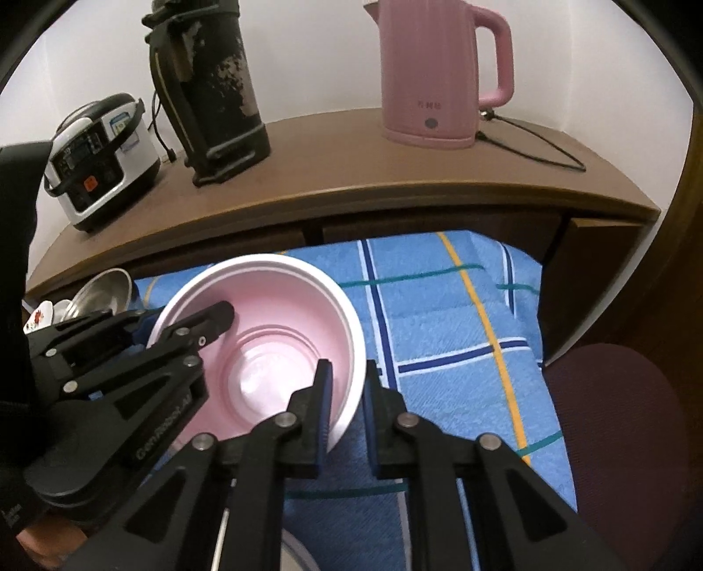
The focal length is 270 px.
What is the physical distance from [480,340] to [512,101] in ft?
2.190

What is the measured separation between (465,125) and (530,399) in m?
0.325

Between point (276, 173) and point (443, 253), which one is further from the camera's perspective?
point (276, 173)

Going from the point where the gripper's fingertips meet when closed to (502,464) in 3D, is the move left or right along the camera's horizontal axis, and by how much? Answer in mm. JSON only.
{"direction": "right", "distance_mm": 42}

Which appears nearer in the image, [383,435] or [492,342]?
[383,435]

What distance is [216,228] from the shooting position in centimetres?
25.0

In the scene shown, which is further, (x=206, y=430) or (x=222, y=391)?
(x=222, y=391)

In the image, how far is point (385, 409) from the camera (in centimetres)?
8.6

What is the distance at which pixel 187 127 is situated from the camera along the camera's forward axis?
0.221m

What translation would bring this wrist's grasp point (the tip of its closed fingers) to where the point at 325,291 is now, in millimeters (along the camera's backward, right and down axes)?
(-3, -10, -41)

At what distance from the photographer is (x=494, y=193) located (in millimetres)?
238

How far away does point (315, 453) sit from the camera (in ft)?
0.221

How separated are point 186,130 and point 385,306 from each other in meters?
0.293

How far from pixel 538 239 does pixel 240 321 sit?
36.9cm

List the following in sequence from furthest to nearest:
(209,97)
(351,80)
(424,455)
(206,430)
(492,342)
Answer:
(351,80) > (209,97) > (492,342) > (206,430) > (424,455)

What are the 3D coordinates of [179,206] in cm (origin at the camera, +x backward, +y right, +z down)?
(-26.9, -20.0, -11.4)

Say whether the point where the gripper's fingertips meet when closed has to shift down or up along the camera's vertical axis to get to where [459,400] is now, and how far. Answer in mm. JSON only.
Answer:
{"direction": "down", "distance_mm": 27}

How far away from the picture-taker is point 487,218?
266 mm

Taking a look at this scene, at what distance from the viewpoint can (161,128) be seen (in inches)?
17.08

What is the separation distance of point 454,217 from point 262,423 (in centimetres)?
27.1

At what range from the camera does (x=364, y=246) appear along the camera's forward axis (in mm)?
248

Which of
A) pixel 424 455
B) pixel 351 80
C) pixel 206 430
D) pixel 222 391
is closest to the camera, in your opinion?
pixel 424 455

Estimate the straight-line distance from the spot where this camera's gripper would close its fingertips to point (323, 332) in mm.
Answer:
29

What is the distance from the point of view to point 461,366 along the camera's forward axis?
165 millimetres

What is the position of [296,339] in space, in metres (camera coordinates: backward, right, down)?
(-0.162, -0.028, 0.024)

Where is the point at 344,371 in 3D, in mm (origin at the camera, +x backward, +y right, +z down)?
(-126, 1, 34)

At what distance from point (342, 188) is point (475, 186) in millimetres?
135
